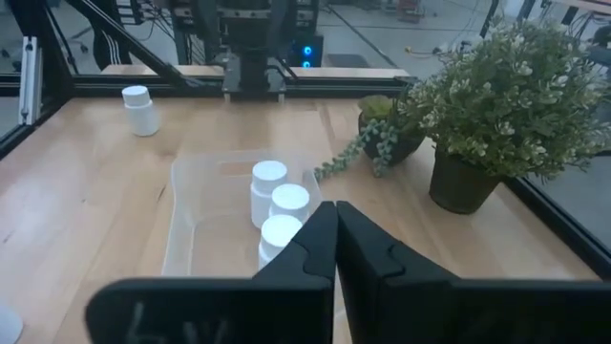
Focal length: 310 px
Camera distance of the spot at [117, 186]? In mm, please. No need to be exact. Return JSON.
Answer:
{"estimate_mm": 388}
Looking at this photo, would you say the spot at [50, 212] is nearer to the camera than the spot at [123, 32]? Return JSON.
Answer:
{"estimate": true}
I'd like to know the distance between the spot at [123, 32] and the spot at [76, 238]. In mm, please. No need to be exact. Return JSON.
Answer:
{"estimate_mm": 372}
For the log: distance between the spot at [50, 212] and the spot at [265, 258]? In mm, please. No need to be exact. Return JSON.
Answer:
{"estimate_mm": 277}
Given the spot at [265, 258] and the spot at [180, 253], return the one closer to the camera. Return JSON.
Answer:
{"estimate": "spot at [265, 258]"}
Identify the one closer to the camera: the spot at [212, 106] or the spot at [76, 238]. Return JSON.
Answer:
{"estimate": "spot at [76, 238]"}
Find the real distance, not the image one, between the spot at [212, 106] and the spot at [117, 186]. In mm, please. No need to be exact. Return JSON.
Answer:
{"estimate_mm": 256}
